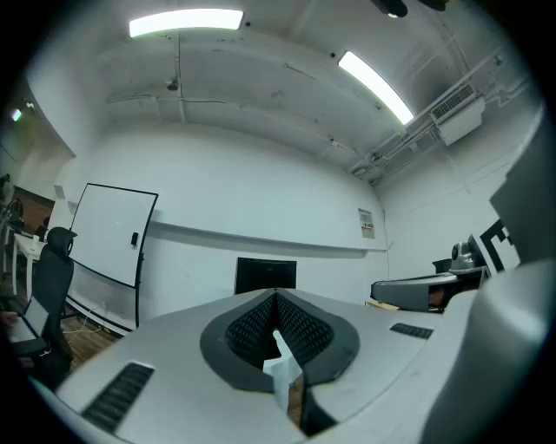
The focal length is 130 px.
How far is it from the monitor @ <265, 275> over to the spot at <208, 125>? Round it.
2.2 meters
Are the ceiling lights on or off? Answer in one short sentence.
The ceiling lights are on.
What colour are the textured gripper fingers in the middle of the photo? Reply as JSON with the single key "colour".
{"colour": "black"}
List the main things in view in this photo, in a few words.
Whiteboard, office chair, black screen, ceiling lights, grey table, gripper fingers
